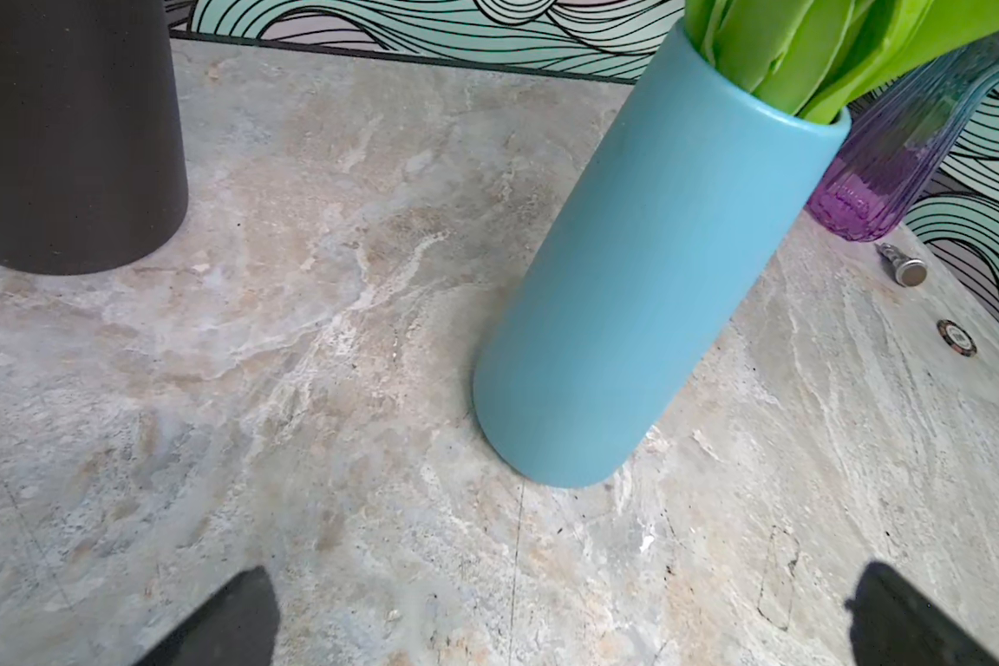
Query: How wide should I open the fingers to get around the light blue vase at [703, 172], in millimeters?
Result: about 83 mm
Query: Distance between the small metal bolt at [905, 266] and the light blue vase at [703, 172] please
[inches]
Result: about 19.9 in
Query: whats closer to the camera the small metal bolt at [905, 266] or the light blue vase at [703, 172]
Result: the light blue vase
